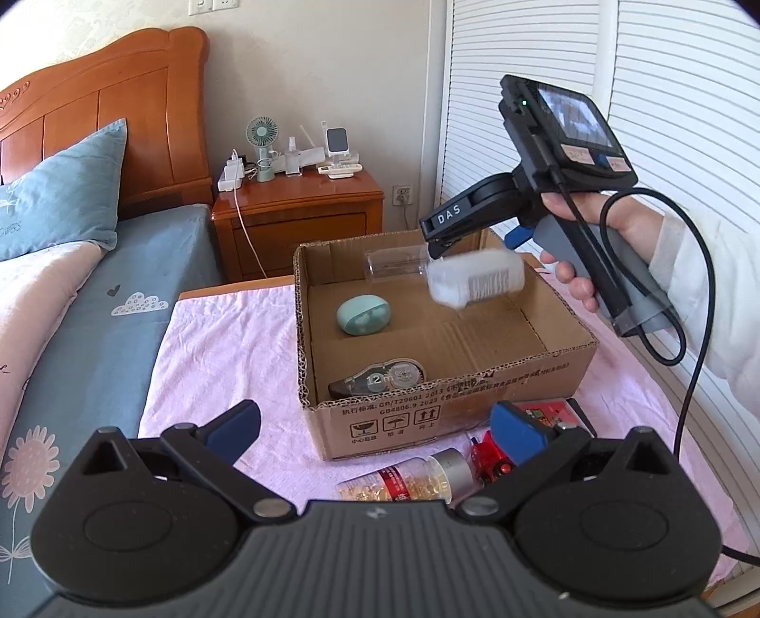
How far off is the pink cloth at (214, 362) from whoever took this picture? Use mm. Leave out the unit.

358

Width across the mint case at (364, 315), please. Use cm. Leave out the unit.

5.8

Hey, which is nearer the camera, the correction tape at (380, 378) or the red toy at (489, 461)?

red toy

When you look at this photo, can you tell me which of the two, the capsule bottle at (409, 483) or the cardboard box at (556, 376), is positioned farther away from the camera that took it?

cardboard box

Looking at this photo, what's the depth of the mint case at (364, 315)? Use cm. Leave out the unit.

36.7

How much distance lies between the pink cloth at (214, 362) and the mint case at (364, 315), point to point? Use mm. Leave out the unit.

172

